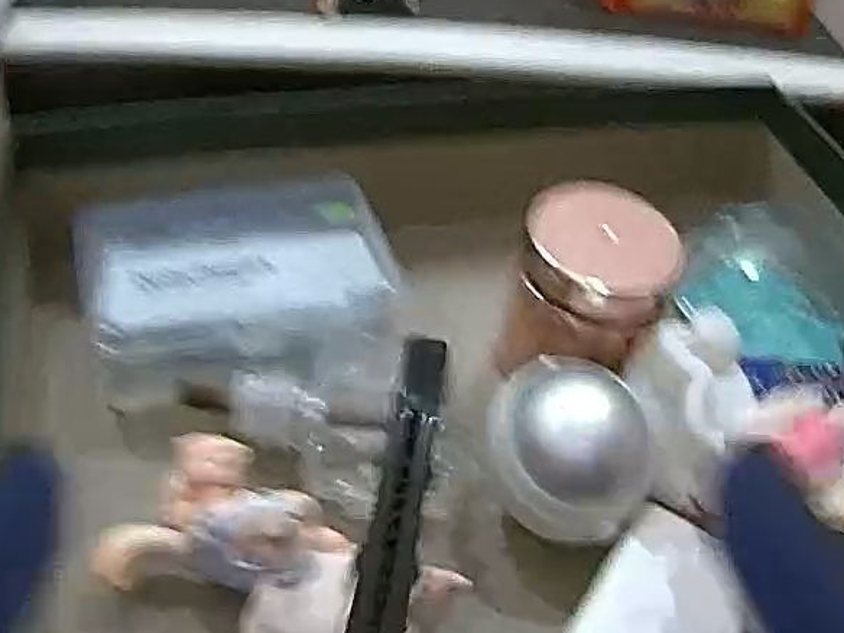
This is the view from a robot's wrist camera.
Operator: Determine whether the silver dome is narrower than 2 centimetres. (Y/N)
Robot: N
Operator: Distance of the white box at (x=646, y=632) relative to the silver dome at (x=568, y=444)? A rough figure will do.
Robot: 5 centimetres
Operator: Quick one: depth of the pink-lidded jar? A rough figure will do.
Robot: 23 centimetres
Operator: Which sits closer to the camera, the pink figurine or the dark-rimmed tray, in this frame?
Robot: The pink figurine
